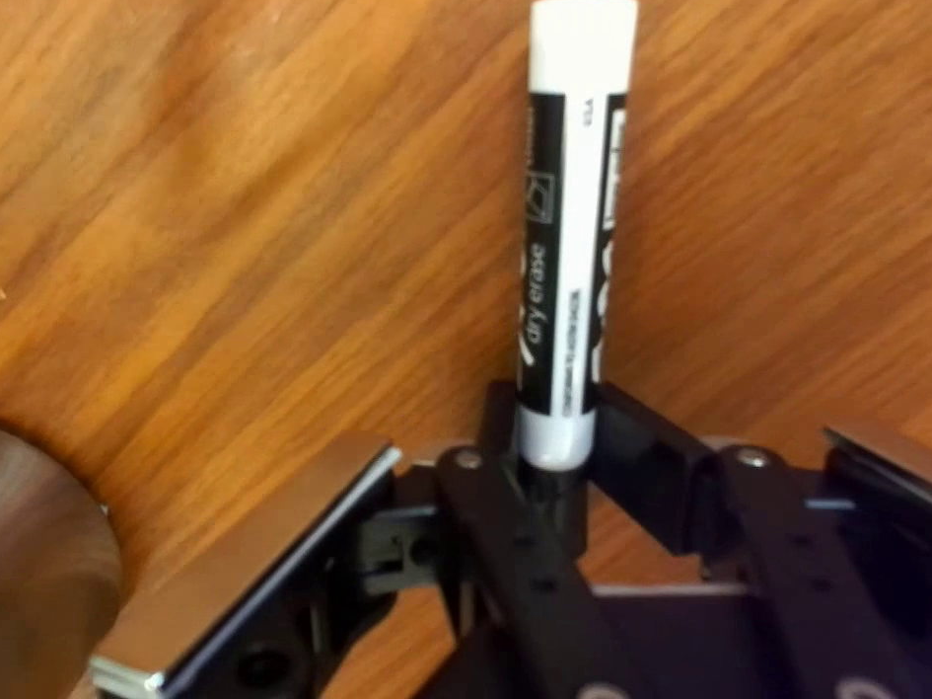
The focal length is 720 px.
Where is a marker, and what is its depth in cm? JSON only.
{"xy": [582, 24], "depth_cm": 12.1}
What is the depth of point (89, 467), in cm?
20.6
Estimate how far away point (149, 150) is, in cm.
17.0
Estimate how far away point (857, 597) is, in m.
0.08
